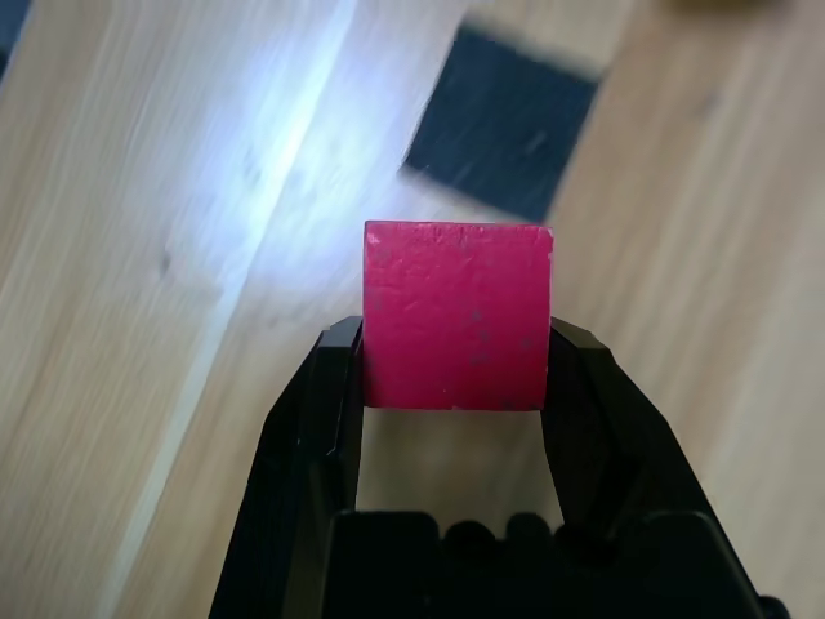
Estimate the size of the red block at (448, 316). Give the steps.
Physical size ≈ 4.0 cm
Edges: (364, 314), (549, 319)
Apparent size = √((549 − 364)² + (319 − 314)²) = 185 px
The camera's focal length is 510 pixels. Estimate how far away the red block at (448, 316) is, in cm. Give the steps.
Distance = focal length × physical size ÷ apparent size = 510 × 4.0 ÷ 185 = 11.0 cm
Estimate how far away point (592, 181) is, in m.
0.153
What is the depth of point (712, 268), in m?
0.153
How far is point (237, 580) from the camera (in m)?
0.061
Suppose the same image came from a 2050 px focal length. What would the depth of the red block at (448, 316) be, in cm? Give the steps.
Distance = focal length × physical size ÷ apparent size = 2050 × 4.0 ÷ 185 = 44.3 cm
